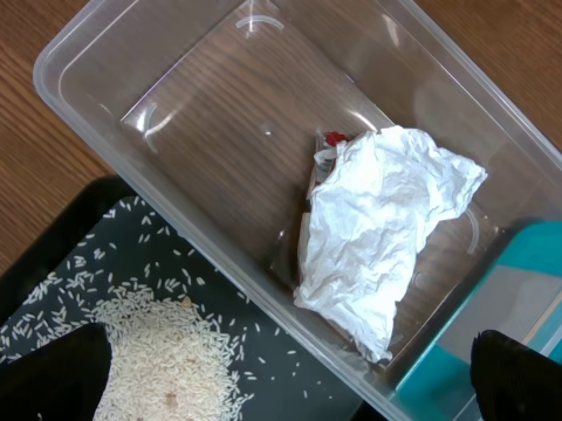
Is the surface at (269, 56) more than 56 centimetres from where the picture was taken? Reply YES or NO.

NO

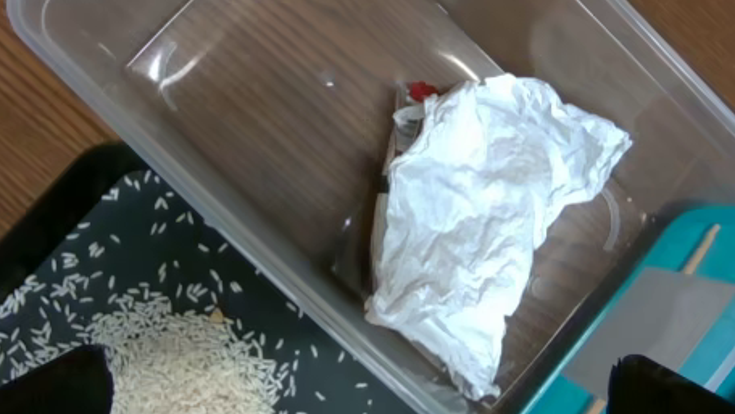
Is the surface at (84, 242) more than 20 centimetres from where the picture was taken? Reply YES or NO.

YES

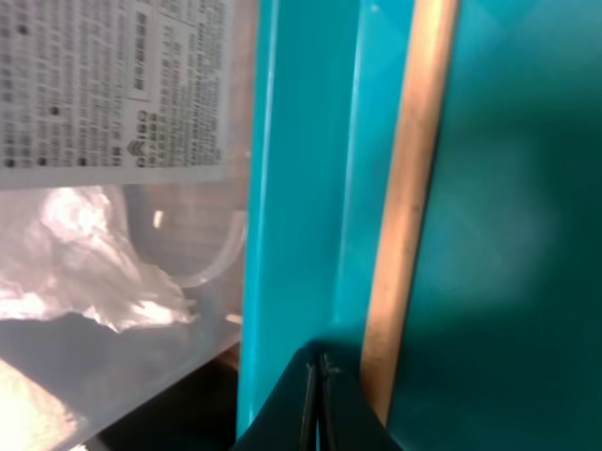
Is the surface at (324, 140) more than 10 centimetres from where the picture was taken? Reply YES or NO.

NO

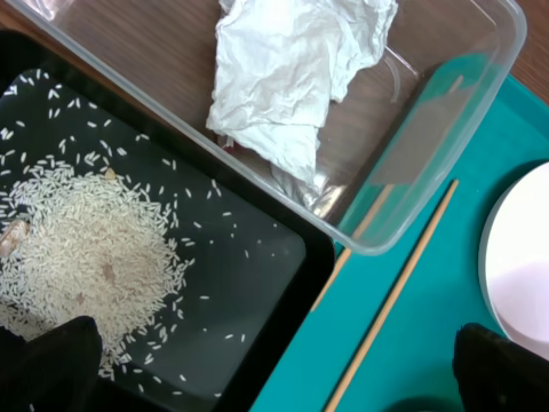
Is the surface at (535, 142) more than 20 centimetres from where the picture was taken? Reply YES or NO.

YES

